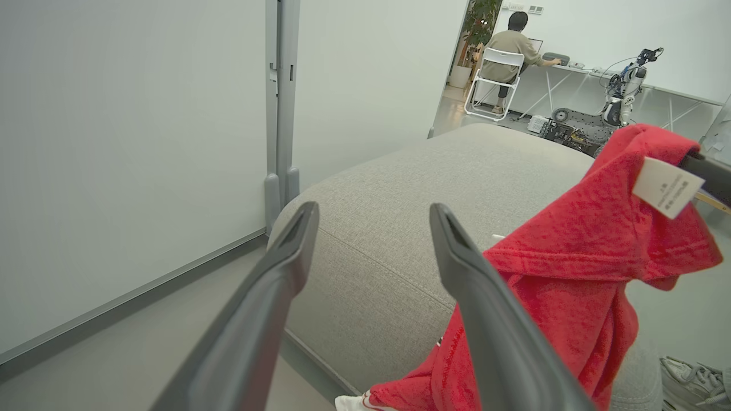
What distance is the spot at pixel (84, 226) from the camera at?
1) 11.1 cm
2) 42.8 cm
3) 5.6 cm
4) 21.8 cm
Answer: 2
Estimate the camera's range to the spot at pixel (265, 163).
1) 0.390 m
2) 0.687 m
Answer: 2
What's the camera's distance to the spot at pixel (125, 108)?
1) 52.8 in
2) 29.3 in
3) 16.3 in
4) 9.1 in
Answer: 3
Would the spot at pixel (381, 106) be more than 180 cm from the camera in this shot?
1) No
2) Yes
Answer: 1
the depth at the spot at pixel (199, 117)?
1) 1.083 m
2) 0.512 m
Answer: 2
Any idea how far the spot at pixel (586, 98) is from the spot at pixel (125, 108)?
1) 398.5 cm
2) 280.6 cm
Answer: 1
